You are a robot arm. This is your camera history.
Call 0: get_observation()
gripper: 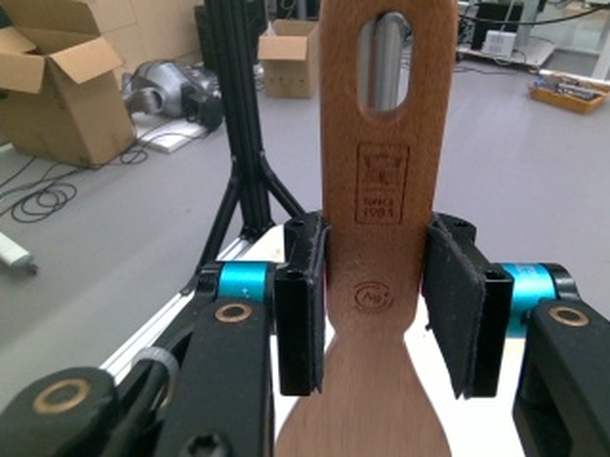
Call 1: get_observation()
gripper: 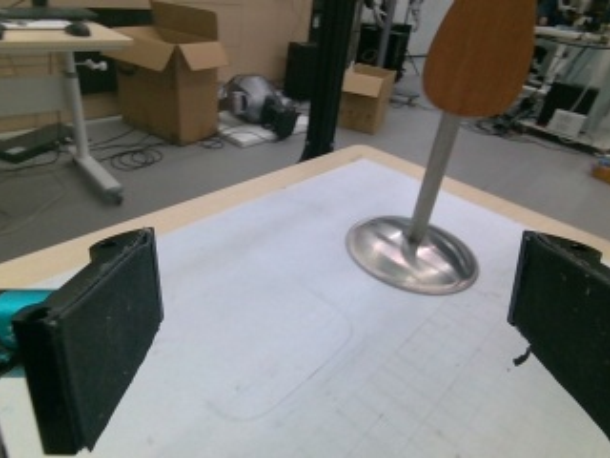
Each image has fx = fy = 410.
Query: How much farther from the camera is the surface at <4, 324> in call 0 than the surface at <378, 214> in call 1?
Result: 2.5 ft
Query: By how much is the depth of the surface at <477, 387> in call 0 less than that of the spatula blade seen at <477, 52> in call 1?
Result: 0.8 ft
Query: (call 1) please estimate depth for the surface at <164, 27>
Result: about 7.5 ft
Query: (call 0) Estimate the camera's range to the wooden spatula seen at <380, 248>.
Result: about 0.3 ft
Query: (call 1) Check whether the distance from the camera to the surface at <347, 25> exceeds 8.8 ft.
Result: no
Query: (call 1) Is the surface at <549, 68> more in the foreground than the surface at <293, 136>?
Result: no
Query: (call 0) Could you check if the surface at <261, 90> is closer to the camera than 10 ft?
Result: yes
